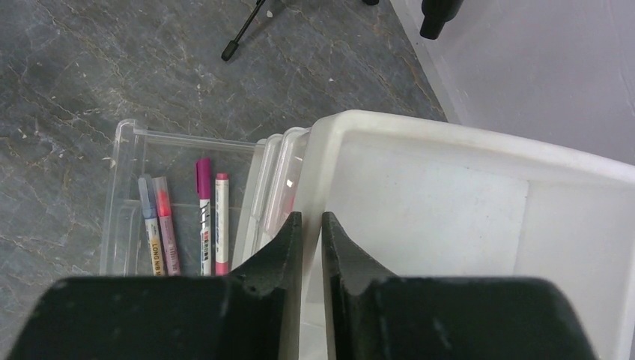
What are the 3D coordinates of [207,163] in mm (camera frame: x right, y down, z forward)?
(-110, -18, 329)

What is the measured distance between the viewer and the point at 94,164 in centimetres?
30.9

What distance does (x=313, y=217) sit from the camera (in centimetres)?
13.7

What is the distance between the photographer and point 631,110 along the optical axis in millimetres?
296

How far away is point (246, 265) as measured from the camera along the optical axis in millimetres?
85

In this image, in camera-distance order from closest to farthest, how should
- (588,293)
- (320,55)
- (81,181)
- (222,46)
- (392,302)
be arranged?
(392,302) < (588,293) < (81,181) < (222,46) < (320,55)

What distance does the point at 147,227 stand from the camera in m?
0.318

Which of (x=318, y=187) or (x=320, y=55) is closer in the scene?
(x=318, y=187)

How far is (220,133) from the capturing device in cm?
34.6

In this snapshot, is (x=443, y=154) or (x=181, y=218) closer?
(x=443, y=154)

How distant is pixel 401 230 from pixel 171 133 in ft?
0.828

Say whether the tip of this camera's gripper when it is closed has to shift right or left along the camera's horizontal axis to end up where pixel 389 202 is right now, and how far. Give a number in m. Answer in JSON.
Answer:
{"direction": "right", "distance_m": 0.046}

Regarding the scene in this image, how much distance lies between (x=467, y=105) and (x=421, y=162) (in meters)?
0.298

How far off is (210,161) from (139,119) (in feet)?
0.256

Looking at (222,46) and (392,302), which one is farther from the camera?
(222,46)

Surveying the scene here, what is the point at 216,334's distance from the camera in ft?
0.113

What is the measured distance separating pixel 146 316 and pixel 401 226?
182 millimetres

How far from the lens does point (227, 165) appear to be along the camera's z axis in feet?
1.150

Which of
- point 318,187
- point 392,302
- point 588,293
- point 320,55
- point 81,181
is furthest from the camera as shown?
point 320,55

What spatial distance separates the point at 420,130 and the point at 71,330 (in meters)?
0.136

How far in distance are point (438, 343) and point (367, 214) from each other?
0.164 metres

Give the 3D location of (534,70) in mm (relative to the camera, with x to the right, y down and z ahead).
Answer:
(236, -120, 346)

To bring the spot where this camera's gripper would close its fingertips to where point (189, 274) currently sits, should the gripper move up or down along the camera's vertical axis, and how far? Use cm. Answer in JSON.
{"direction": "down", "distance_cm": 8.3}

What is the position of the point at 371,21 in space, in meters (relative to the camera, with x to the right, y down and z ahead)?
(0.068, -0.197, 0.397)

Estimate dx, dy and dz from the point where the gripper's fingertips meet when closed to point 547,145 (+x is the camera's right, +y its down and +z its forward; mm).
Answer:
(114, -34, 7)

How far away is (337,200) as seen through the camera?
187 millimetres

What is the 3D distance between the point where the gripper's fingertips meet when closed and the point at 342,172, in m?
0.045
